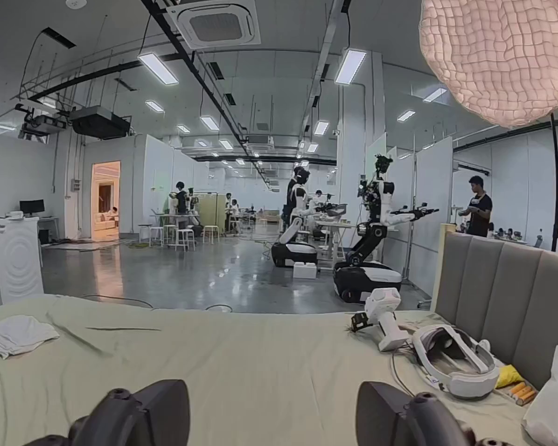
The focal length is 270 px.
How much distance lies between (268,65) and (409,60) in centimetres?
341.7

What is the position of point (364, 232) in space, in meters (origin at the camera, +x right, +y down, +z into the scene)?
(0.886, 0.080, 2.660)

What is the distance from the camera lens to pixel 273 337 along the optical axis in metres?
0.76

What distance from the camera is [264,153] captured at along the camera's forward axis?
7.32 metres

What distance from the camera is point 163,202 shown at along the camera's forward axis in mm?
6913

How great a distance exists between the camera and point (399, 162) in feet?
12.45

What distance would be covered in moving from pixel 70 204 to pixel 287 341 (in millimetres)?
7682

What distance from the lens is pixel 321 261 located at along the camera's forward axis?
4.20 m

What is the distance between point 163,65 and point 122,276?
11.404ft

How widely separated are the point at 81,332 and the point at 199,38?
3745 mm

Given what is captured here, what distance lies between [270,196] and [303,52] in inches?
151.68

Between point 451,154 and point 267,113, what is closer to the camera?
point 451,154

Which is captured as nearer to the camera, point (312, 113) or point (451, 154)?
point (451, 154)

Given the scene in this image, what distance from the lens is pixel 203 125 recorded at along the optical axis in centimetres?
716.3

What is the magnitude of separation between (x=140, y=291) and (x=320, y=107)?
6.12 meters

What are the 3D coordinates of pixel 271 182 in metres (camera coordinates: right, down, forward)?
(-0.202, -1.085, 7.025)

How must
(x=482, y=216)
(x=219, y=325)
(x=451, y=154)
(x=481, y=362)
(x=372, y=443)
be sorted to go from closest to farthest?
(x=372, y=443) < (x=481, y=362) < (x=219, y=325) < (x=451, y=154) < (x=482, y=216)

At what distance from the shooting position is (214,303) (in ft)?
8.02

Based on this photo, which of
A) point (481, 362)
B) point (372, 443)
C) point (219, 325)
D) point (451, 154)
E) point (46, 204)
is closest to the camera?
point (372, 443)

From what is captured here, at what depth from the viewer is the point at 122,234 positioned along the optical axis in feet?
20.95

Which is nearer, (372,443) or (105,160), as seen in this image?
(372,443)

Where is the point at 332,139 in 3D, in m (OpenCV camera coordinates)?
(1.445, -2.318, 7.026)

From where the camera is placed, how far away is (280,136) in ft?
24.46
